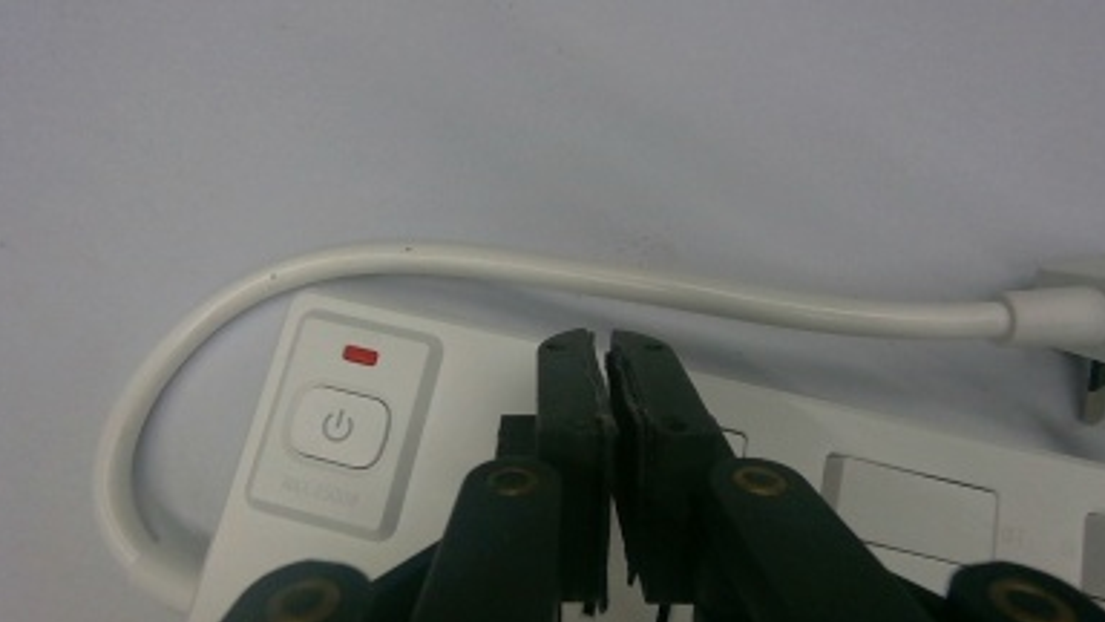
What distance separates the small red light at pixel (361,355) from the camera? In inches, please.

~4.6 inches

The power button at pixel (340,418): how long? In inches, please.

~0.7 inches

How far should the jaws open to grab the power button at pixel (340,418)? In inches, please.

~0.5 inches

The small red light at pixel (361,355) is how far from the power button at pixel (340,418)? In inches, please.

~0.5 inches

